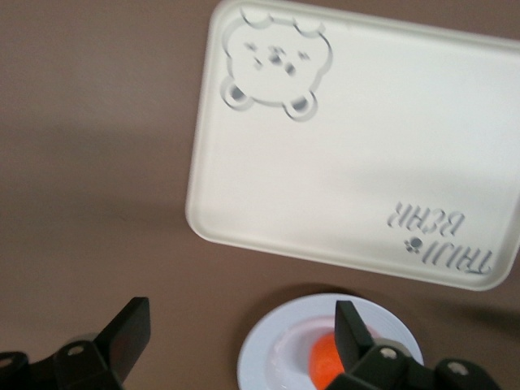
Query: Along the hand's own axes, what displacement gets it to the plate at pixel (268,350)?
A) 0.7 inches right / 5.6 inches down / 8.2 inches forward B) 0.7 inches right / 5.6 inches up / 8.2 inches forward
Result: A) 0.7 inches right / 5.6 inches down / 8.2 inches forward
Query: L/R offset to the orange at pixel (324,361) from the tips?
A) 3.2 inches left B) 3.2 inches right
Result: B) 3.2 inches right
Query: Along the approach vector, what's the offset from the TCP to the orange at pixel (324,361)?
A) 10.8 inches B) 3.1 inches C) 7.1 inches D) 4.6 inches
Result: C) 7.1 inches
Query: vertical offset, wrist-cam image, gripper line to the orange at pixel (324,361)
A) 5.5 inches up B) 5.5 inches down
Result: B) 5.5 inches down
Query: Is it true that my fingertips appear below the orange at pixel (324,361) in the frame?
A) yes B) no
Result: B) no
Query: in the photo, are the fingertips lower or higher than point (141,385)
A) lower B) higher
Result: B) higher
